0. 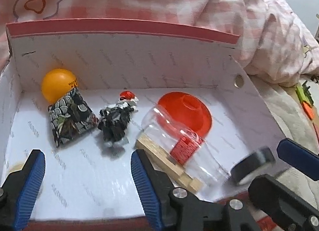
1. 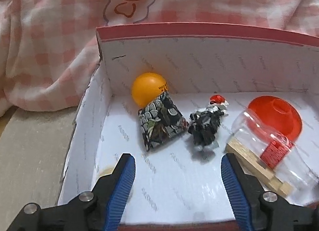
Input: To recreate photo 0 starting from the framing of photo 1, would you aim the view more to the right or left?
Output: right
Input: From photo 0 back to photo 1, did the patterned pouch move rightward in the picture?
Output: yes
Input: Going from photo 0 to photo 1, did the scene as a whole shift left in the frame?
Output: no
